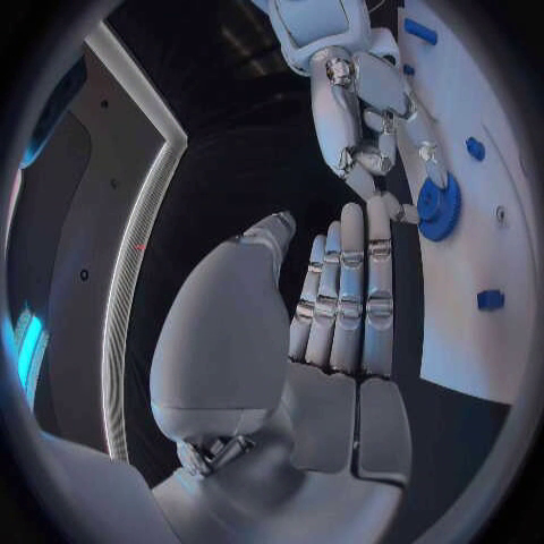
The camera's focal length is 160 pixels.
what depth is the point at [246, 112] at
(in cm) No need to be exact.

112

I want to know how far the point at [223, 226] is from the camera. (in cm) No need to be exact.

85

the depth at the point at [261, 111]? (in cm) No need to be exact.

108

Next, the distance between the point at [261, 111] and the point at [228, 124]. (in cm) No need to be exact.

33

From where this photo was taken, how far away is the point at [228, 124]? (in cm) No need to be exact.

117

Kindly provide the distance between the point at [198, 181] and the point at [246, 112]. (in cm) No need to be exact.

70

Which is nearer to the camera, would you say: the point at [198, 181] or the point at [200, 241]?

point at [200, 241]

